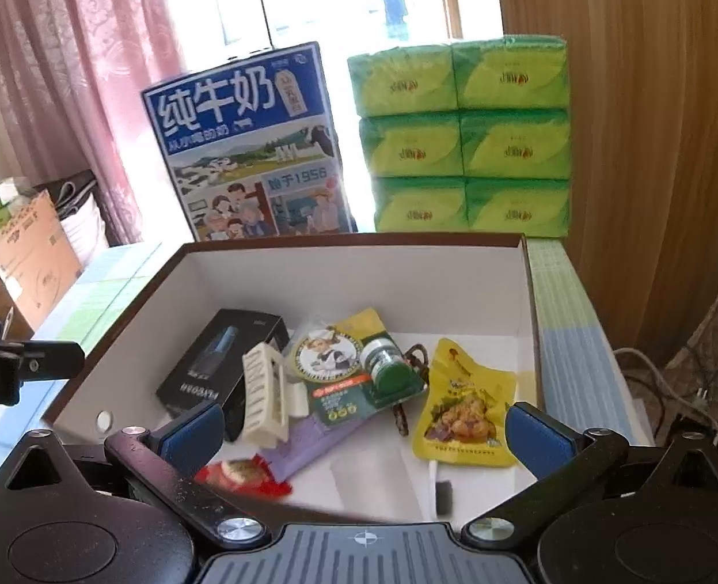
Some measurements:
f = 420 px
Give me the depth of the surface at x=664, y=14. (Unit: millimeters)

The camera is 416 mm from the surface at x=664, y=14.

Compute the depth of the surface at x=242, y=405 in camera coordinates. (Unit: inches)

The camera is 14.8 in from the surface at x=242, y=405.

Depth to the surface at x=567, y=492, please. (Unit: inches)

Around 2.5 in.

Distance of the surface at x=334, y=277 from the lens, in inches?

It's roughly 16.4 in from the lens.

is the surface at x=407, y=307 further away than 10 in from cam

yes

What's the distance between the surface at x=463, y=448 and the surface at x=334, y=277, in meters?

My estimate is 0.201 m.

